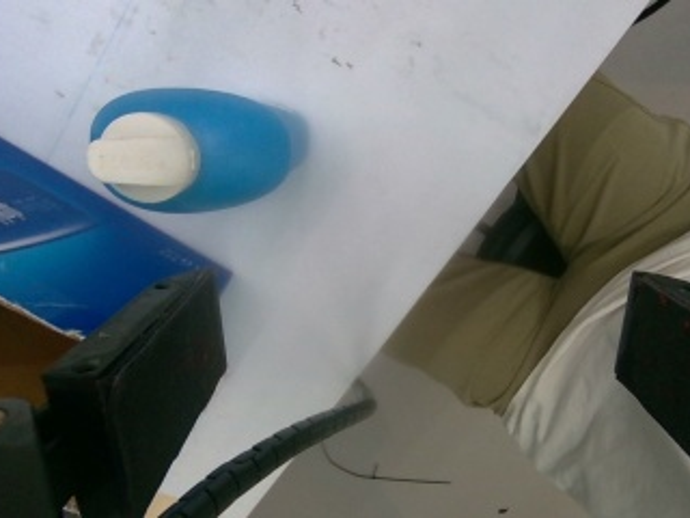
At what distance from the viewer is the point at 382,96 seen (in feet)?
1.138

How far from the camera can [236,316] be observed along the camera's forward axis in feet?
1.299

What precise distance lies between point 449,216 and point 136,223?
24.2 centimetres

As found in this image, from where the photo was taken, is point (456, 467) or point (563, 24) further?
point (456, 467)

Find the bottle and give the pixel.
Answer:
(227,152)

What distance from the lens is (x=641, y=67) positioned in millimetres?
935

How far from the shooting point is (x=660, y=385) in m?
0.082

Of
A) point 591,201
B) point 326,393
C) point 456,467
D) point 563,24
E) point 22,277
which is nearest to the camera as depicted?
point 22,277

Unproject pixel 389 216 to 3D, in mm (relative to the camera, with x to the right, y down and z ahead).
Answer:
(36, -34, 373)

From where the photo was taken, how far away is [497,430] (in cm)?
116.8

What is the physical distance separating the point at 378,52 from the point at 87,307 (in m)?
0.252

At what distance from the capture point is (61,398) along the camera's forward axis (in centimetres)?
6.2

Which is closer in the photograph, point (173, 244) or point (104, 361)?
point (104, 361)

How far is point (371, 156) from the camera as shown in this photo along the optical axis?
35.9cm

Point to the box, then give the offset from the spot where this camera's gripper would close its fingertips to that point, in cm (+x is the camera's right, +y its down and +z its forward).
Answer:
(14, 221), offset (-20.9, -2.9, 16.9)

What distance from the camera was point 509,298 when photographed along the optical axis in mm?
530

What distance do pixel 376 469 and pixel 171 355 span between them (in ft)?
4.055

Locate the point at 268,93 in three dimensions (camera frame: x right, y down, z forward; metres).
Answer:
(-0.055, -0.121, 0.345)

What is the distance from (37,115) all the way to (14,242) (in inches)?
5.31
